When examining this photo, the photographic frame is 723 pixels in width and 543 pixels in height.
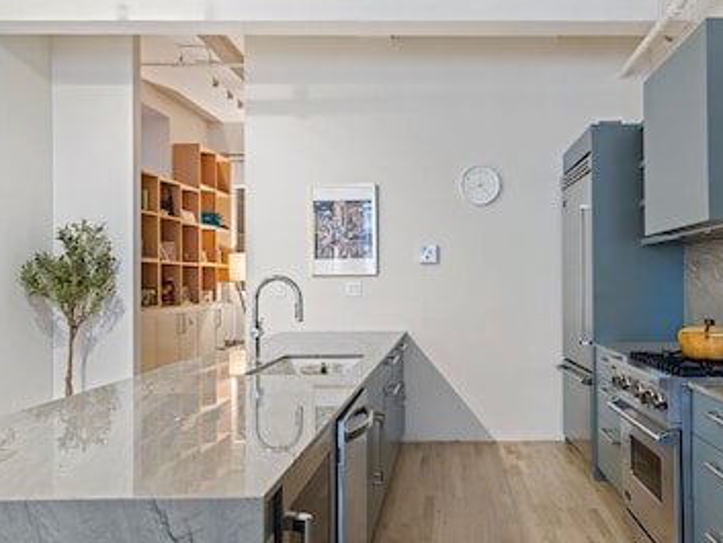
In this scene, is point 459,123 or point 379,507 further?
point 459,123

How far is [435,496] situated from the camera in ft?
12.9

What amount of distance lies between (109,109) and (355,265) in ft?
7.35

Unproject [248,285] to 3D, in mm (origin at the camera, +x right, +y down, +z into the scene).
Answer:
(-830, 106, 5443)

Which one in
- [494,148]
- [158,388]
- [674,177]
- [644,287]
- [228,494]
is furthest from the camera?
[494,148]

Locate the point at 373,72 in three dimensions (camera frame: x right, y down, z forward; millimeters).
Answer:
(109, -1519, 5315)

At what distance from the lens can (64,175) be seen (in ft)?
18.6

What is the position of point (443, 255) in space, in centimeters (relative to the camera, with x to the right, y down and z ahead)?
(64, -13, 525)

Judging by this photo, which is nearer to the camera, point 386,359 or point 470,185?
point 386,359

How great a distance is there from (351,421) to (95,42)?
450 cm

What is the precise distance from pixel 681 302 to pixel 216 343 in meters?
5.73

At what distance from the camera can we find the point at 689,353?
301 cm

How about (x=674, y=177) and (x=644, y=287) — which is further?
(x=644, y=287)

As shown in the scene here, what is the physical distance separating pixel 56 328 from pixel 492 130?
3.64 meters

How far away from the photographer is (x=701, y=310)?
378cm

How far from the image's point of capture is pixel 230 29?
14.9 feet

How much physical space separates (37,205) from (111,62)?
1.22 metres

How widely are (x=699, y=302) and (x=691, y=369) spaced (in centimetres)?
137

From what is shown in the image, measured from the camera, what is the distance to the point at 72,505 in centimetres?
128

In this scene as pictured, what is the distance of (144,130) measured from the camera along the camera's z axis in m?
7.83

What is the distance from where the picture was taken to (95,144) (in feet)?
18.5

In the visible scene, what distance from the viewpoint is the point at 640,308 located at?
13.3 ft

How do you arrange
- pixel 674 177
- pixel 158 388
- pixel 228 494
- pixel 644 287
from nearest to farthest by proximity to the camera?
pixel 228 494
pixel 158 388
pixel 674 177
pixel 644 287
